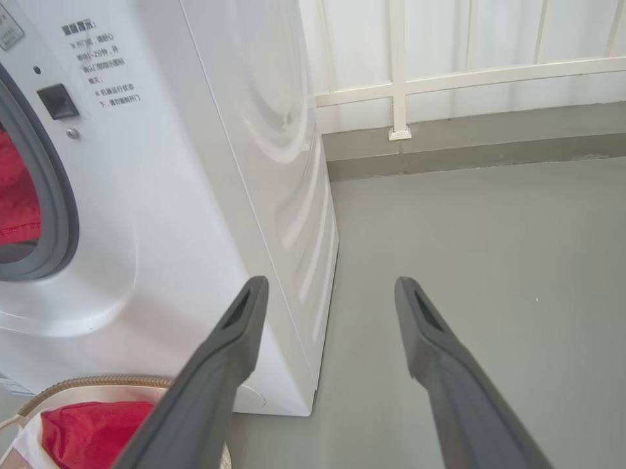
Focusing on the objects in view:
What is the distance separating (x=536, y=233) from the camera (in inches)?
31.19

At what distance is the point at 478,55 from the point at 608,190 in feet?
1.957

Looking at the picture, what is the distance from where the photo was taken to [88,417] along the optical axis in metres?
0.386

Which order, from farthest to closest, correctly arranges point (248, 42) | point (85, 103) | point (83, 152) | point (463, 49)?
point (463, 49) → point (248, 42) → point (83, 152) → point (85, 103)

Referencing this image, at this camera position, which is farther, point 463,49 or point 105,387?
point 463,49

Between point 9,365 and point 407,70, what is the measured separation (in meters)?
1.351

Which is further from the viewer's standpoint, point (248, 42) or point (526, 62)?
point (526, 62)

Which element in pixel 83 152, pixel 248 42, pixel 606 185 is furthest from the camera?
pixel 606 185

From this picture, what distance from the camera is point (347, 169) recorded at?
47.38 inches

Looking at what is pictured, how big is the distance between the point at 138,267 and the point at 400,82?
1092 mm

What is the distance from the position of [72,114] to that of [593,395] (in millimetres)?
743

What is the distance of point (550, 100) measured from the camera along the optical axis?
1.197 meters

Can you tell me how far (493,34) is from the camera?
1051mm

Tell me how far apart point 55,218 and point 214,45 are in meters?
0.237

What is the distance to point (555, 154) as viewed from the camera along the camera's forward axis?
1.051m

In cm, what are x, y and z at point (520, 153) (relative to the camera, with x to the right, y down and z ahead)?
(69.9, -27.4, 107.2)

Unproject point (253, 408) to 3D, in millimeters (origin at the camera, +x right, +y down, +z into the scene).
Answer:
(-98, 284, 499)

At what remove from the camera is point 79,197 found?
313 millimetres

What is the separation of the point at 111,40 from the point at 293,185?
30.0 centimetres

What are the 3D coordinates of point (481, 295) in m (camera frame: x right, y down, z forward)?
(0.360, 0.131, 0.665)

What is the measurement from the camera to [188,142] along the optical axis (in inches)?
9.52

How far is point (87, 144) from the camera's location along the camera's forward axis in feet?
0.900

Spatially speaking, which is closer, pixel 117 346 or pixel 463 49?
pixel 117 346
